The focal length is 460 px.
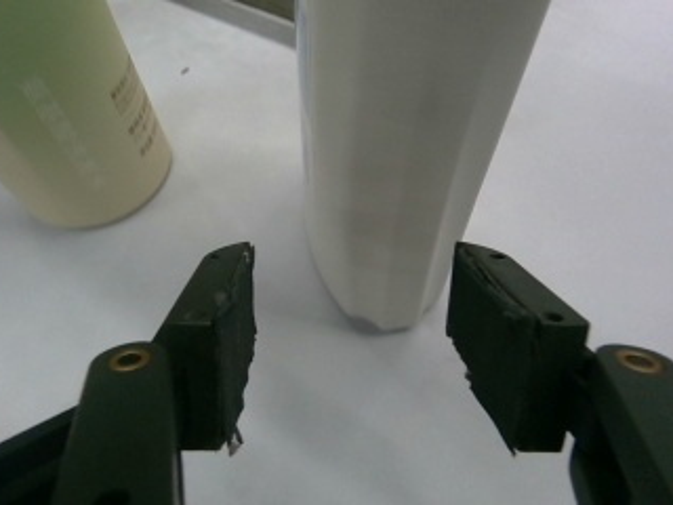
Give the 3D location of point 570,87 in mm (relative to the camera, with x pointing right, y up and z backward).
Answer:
(132, 93, -264)

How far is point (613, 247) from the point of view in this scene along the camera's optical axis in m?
0.208

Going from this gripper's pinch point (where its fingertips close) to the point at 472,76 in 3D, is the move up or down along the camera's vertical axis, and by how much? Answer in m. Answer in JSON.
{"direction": "up", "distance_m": 0.043}

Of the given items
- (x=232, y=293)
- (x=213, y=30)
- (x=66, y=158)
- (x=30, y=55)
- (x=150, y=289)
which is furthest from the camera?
(x=213, y=30)

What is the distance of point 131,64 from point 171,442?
0.191 m

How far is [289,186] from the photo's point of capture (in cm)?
23.0

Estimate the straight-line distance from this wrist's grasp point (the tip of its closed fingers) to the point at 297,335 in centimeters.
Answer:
8.3

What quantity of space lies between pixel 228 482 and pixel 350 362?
62mm

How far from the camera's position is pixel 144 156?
209mm

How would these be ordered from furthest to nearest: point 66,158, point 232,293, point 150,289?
1. point 150,289
2. point 66,158
3. point 232,293

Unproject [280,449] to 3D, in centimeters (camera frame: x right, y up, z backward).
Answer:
(-2.1, -7.2, -16.6)

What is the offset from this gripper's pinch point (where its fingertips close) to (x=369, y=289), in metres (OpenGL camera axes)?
(0.009, -0.007, -0.054)

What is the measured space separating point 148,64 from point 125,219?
0.124 meters

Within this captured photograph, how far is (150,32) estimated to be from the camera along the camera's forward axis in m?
0.304

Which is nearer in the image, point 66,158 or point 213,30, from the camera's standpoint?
point 66,158

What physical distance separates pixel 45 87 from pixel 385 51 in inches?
5.14

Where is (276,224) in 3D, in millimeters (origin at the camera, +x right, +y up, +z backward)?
(-29, 14, -218)

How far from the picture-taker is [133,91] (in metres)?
0.193

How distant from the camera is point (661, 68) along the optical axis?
0.886ft

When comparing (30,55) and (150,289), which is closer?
(30,55)

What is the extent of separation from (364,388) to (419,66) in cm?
12.3

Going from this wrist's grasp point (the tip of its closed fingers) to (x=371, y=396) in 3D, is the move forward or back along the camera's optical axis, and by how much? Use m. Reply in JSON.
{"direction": "forward", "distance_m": 0.063}

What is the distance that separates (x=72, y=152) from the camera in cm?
17.8

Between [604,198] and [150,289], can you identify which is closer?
[150,289]

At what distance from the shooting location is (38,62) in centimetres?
14.9

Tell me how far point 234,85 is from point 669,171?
0.236 metres

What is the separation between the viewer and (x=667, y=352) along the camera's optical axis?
18.3 cm
